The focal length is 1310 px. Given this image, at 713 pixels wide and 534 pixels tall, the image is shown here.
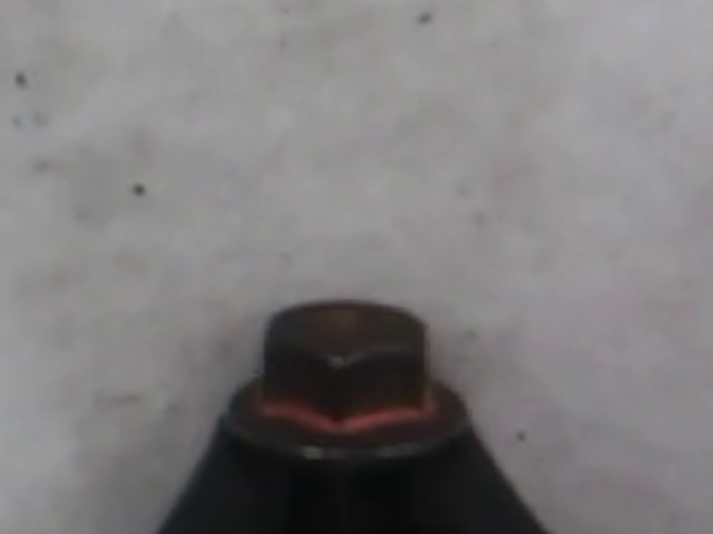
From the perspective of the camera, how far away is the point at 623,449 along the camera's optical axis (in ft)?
0.42

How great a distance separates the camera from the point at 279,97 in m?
0.12

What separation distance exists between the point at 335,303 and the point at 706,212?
3.6cm

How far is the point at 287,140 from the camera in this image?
119 millimetres

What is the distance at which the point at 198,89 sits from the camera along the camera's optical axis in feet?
0.38

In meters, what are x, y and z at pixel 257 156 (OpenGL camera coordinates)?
(-0.009, 0.010, -0.119)

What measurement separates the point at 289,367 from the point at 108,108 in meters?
0.03

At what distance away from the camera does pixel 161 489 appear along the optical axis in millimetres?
124

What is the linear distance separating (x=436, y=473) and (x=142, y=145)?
1.56 inches

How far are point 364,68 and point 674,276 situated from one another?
3.5 cm

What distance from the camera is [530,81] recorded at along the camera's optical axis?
11.9 centimetres

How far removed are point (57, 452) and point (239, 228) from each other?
0.03 m

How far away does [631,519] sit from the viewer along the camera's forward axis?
0.13m

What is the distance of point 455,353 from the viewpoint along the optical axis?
0.12 meters

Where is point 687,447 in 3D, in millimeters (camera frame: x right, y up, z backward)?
(32, -17, -128)

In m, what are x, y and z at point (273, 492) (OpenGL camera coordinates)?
(-0.006, -0.017, -0.100)

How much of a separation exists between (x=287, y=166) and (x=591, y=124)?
0.03 metres

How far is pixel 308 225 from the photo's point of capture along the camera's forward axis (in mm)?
120
